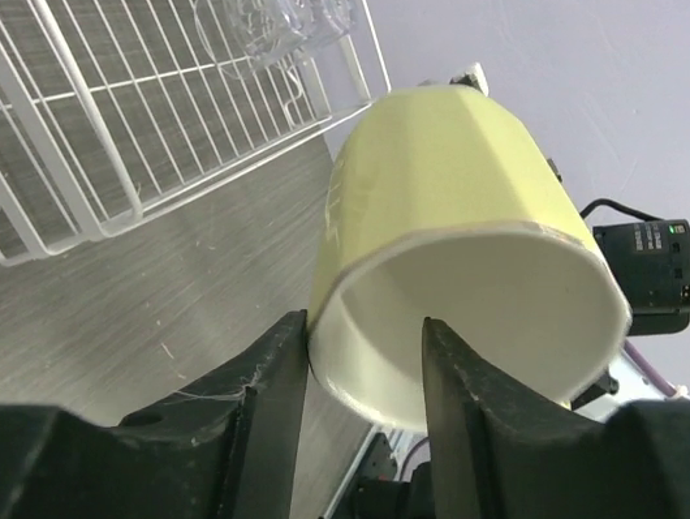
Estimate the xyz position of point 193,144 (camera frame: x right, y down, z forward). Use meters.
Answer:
(-0.145, -0.110, 0.495)

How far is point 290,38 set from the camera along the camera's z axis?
0.454m

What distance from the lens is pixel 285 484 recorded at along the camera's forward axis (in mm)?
108

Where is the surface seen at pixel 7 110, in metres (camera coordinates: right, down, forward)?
(-0.228, -0.101, 0.354)

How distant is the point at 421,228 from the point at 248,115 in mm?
497

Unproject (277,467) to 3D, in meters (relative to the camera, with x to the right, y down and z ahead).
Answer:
(-0.013, 0.040, 0.098)

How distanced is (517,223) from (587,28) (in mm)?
589

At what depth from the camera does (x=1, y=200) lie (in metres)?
0.295

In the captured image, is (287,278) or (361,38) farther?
(361,38)

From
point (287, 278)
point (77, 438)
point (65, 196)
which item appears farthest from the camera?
point (287, 278)

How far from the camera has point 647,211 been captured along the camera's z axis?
64.6 centimetres

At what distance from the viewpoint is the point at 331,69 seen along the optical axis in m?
0.723

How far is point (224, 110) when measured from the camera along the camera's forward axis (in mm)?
541

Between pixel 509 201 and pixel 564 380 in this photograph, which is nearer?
pixel 509 201

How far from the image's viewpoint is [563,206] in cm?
13.1

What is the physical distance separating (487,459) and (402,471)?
72.1 centimetres

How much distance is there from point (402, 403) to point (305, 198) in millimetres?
506

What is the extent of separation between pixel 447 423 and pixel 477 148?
0.082 meters

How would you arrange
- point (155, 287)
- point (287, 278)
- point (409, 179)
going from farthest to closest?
point (287, 278) → point (155, 287) → point (409, 179)

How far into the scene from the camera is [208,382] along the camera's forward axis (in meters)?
0.092

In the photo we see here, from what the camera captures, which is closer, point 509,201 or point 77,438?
point 77,438

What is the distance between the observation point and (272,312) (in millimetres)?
556

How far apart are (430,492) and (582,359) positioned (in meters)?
0.470
